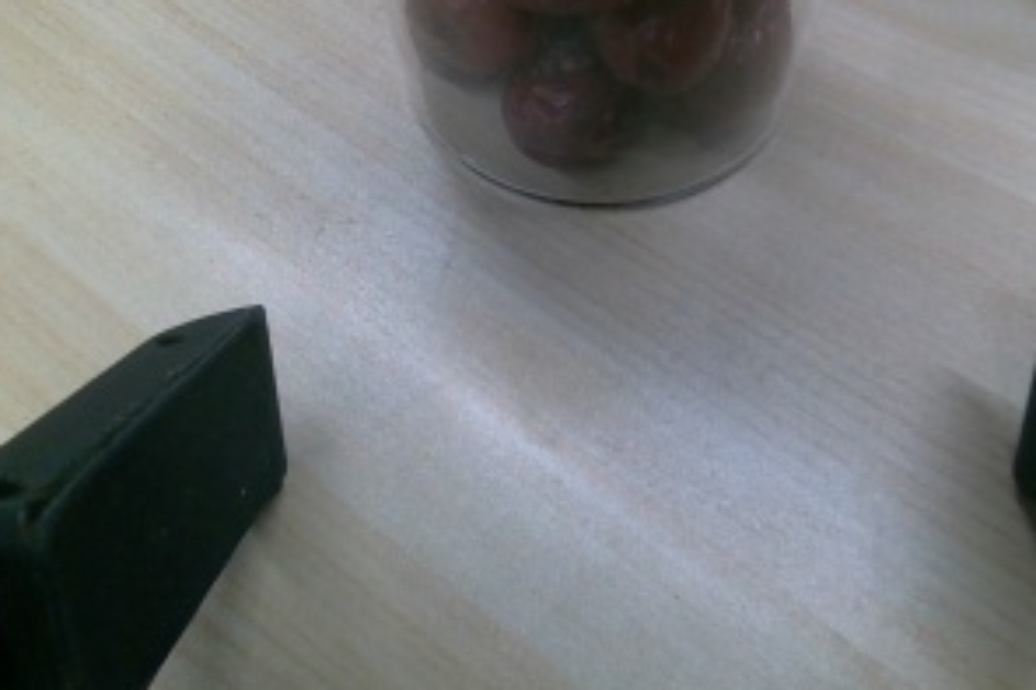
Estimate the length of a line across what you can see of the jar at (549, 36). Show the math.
Real span ≈ 5.5 cm
Opposite edges: (397, 36), (799, 36)
Span in pixels = 799 − 397 = 402 px
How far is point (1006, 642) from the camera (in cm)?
8.7
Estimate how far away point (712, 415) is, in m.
0.100
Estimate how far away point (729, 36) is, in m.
0.092
